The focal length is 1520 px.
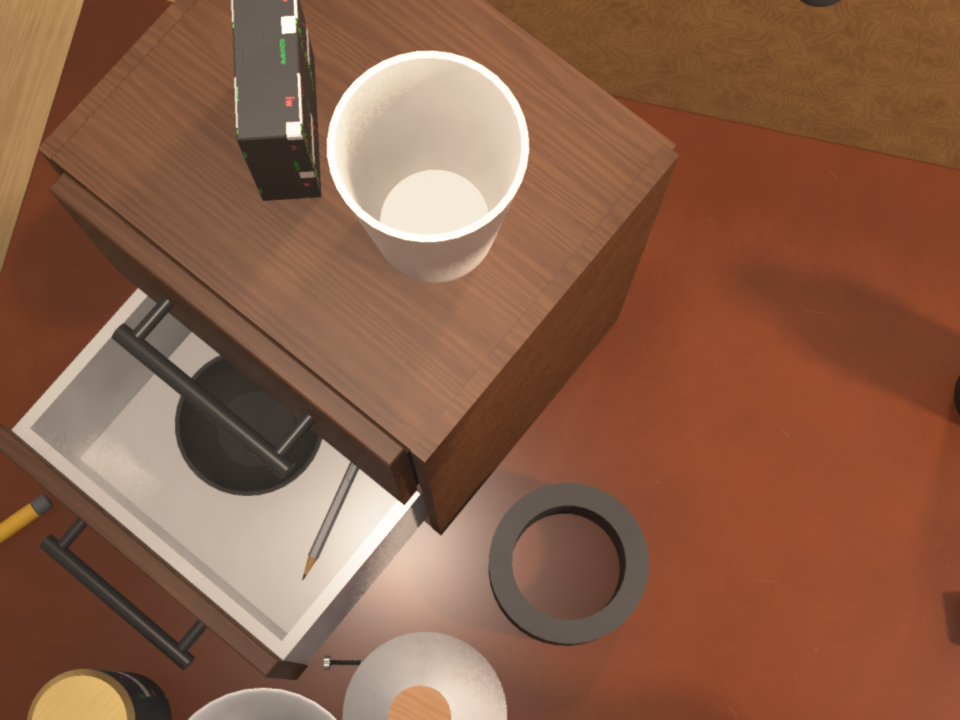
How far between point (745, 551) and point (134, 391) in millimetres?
442

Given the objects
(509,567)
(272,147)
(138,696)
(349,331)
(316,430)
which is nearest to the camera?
(272,147)

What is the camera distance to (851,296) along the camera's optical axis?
1.105 m

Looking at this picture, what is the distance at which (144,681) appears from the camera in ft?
3.313

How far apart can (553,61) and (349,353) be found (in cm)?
18.3

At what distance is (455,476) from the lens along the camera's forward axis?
88.9cm

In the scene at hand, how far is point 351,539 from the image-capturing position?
1055 millimetres

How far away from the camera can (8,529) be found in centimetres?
105.7

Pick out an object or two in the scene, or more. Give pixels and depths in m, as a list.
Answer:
- pencil (331, 517): 1.051 m
- bolt (338, 662): 1.042 m

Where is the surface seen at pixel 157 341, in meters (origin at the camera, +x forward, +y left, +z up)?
(1.039, 0.220, 0.013)

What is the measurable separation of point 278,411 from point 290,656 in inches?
7.90

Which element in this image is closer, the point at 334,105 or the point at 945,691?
the point at 334,105

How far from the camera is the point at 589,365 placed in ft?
3.589

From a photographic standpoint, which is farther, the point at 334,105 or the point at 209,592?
the point at 209,592

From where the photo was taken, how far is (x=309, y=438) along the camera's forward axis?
1.053m

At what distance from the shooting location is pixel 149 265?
76.5cm

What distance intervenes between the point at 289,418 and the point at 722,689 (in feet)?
1.159

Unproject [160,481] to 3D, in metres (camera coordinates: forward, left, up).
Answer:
(1.063, 0.223, -0.085)
